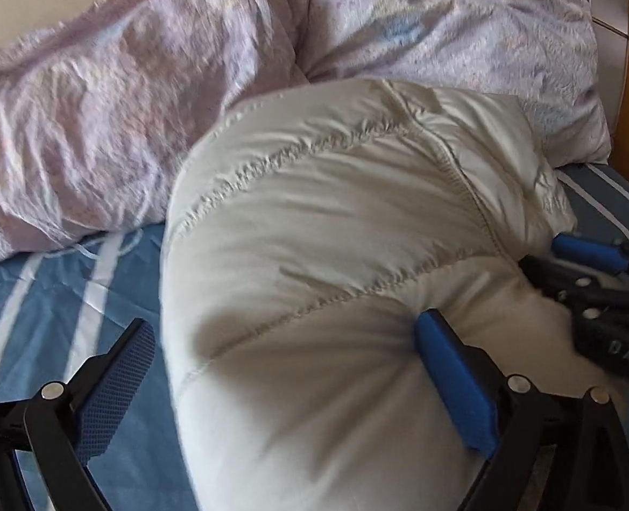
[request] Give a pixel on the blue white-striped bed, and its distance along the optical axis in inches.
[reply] 19,307, 10.4 in
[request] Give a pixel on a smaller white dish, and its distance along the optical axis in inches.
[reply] I can't tell, because I don't see any smaller white dish.
